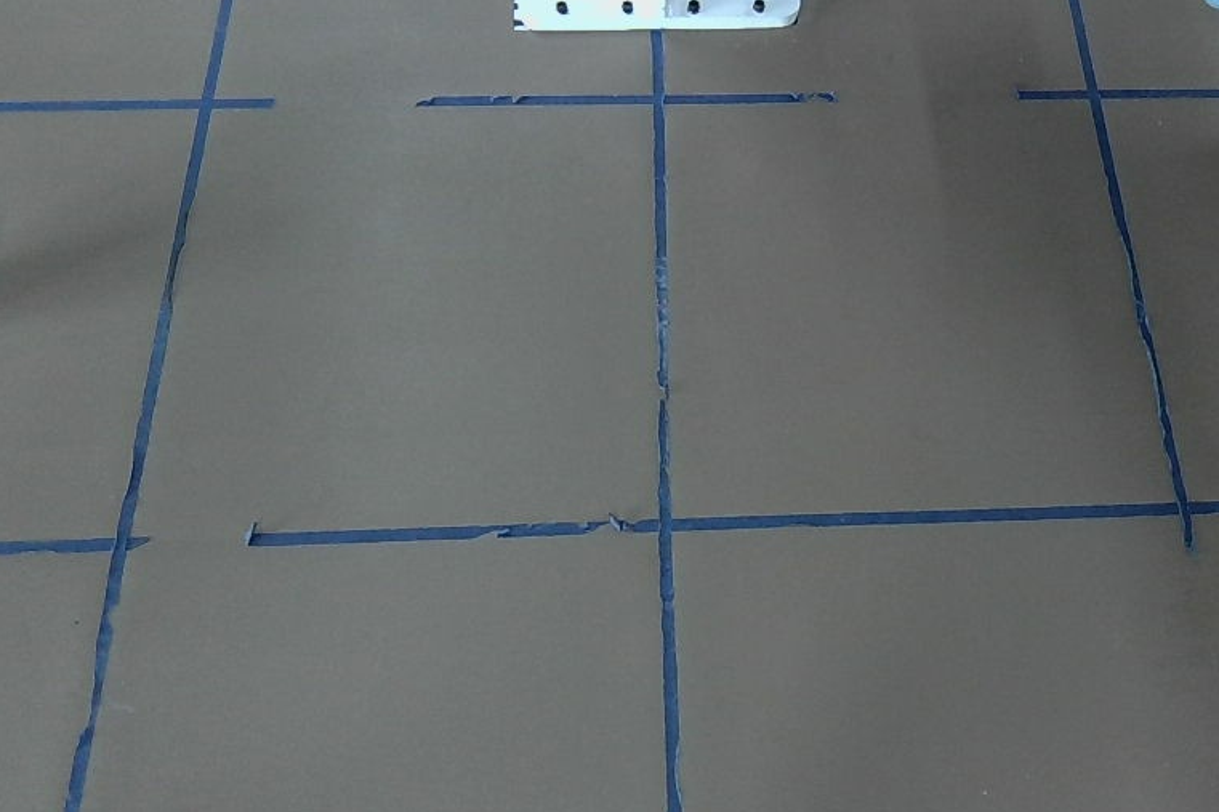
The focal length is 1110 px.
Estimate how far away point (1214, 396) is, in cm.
90.2
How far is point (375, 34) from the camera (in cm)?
101.4
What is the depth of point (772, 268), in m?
0.93
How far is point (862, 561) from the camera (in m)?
0.83
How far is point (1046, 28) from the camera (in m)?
1.06
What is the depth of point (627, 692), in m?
0.78
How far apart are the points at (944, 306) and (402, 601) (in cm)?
48.7
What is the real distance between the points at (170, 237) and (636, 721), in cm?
55.7
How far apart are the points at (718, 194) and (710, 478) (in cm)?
26.0
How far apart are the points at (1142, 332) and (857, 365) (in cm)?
24.4
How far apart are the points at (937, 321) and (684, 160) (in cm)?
26.2
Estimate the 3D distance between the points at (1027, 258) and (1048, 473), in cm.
19.8
